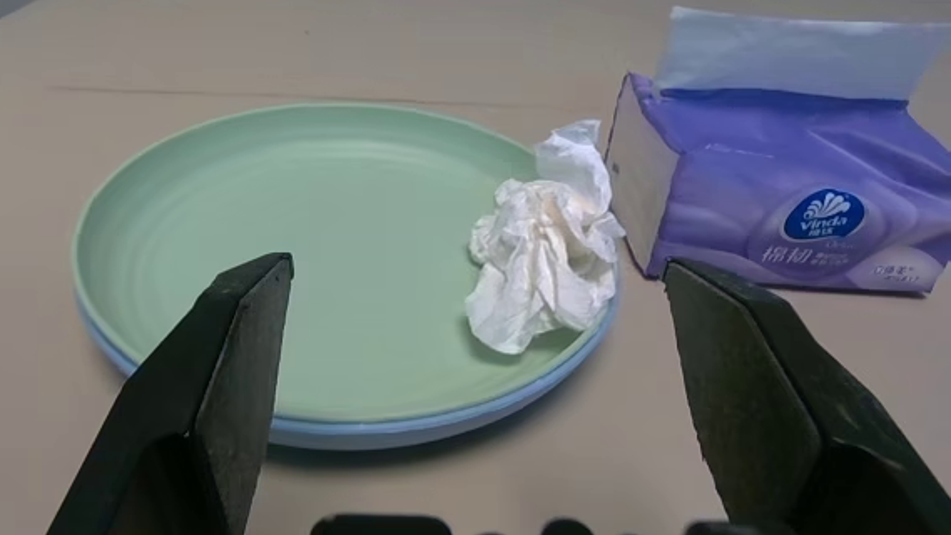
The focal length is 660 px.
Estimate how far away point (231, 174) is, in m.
0.296
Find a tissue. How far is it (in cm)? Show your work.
Location: (544, 249)
Opposite edges: (541, 333), (552, 135)
Size in pixels = √((552 − 541)² + (333 − 135)²) = 198 px
Physical size ≈ 6.9 cm
Depth = focal length × physical size ÷ size in pixels = 660 × 6.9 ÷ 198 = 23.0 cm
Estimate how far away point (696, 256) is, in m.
0.256
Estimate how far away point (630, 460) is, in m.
0.190
